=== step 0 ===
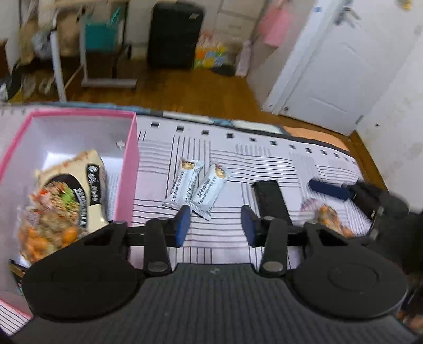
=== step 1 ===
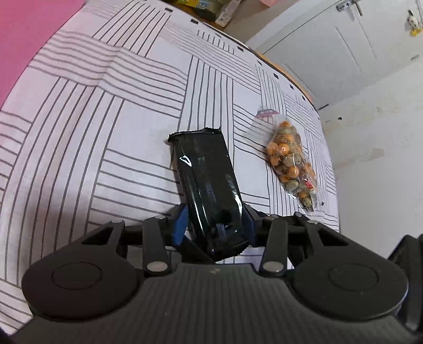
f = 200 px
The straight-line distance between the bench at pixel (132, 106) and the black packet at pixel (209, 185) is 101 mm.
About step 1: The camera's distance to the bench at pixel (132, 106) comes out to 167 mm.
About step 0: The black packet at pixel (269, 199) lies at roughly 339 mm from the camera.
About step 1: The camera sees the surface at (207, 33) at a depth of 301 mm.
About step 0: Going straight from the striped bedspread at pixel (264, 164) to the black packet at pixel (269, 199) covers 91 mm.
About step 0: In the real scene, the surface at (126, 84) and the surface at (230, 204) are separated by 1084 mm, point to point.
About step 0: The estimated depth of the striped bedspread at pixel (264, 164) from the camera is 404 mm.
